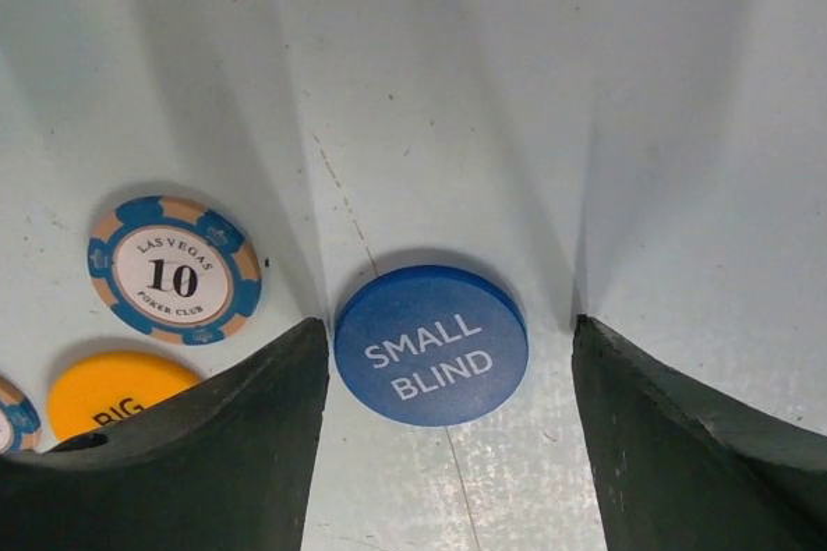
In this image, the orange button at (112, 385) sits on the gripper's left.
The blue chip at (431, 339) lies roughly 0.6 cm from the fingertips.
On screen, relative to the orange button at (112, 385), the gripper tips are higher.
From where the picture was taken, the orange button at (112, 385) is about 15.8 cm away.
